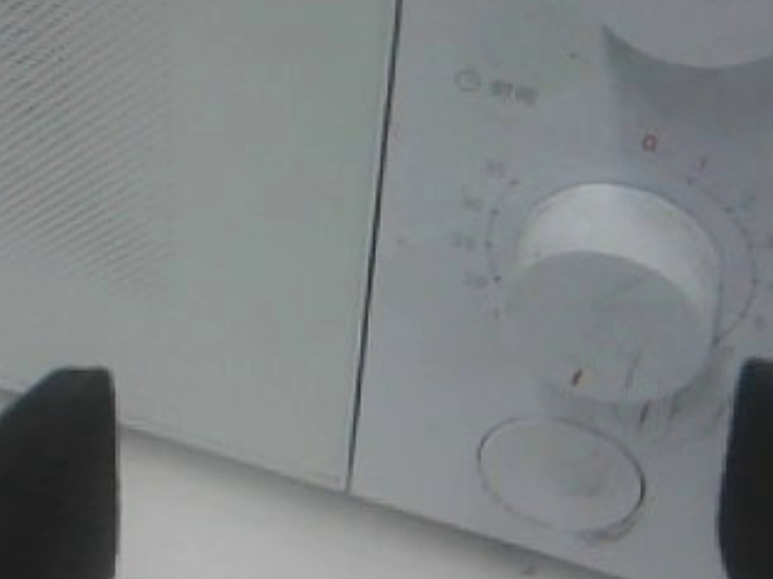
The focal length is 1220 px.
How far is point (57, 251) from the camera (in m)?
0.270
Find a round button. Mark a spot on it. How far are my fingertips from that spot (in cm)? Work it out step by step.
Where the fingertips would meet: pixel (424, 458), depth ≈ 12.0 cm
Round button: pixel (550, 469), depth ≈ 26.5 cm
Ahead = object depth − fingertip depth = 26.5 − 12.0 = 14.5 cm
Right of the fingertips ≈ 2.7 cm
Down from the fingertips ≈ 4.0 cm
Total distance = √(ahead² + right² + down²) = √(14.5² + 2.7² + 4.0²) = 15.3 cm
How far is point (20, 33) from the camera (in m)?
0.236
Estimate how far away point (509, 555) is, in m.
0.302
